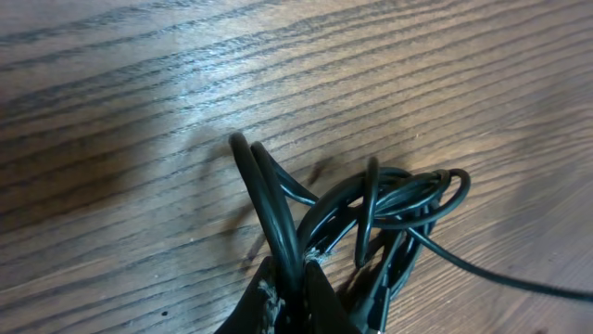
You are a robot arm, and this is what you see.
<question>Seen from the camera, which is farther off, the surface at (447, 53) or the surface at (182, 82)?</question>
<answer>the surface at (447, 53)</answer>
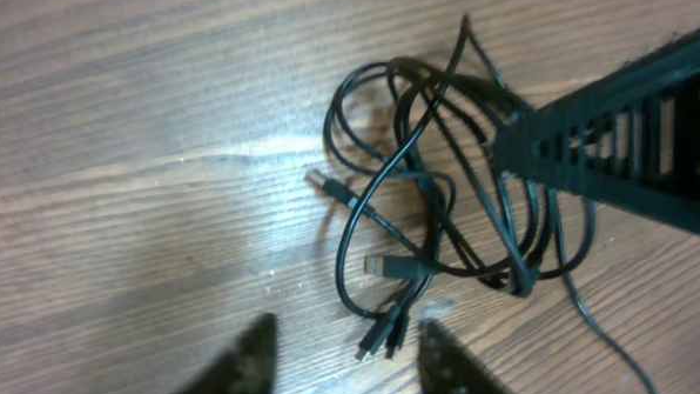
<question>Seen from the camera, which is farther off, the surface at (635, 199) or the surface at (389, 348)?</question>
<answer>the surface at (389, 348)</answer>
